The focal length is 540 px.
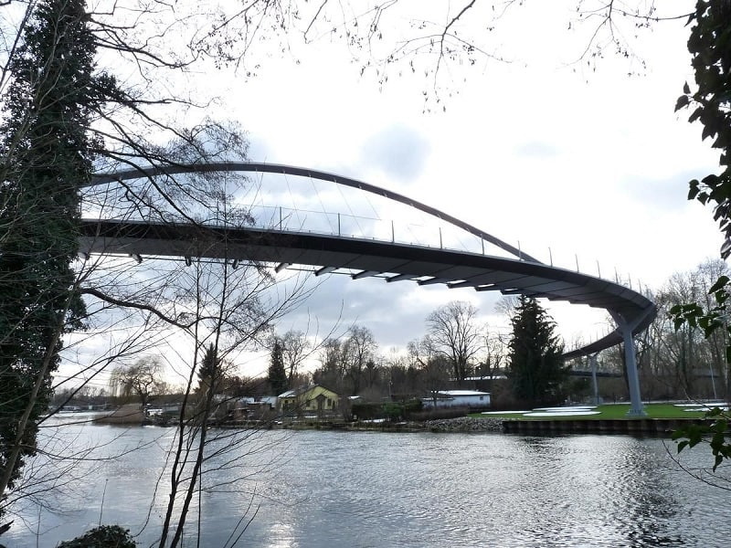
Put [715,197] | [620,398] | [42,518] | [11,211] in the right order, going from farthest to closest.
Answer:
[620,398]
[42,518]
[11,211]
[715,197]

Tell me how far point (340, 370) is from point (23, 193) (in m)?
9.18

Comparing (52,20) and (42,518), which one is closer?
(52,20)

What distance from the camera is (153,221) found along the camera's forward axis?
280 inches

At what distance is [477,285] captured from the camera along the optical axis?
2911 centimetres

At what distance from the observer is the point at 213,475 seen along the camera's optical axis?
17.1m

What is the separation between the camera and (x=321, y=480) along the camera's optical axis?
16.7 m

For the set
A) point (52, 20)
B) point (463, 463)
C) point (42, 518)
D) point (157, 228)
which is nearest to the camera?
point (52, 20)

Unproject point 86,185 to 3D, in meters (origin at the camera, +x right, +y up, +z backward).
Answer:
(-2.60, 0.82, -5.05)

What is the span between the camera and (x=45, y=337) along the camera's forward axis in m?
5.23

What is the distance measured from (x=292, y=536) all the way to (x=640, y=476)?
9.92 metres

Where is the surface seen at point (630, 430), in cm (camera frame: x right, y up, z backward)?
(1393, -825, -2858)

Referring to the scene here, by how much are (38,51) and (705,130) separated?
4.74 metres

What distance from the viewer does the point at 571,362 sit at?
78.3 metres

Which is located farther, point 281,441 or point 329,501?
point 329,501

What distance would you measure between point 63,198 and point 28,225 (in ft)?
3.54

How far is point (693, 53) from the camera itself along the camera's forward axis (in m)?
2.08

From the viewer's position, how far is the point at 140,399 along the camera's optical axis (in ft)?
15.3

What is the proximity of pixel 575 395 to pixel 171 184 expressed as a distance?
6285 cm

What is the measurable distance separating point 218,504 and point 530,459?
37.0 ft

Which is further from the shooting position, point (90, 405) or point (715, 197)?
point (90, 405)

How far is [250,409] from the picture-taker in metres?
4.09

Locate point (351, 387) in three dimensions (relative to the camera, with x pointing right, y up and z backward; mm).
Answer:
(-1696, -13621, -65000)
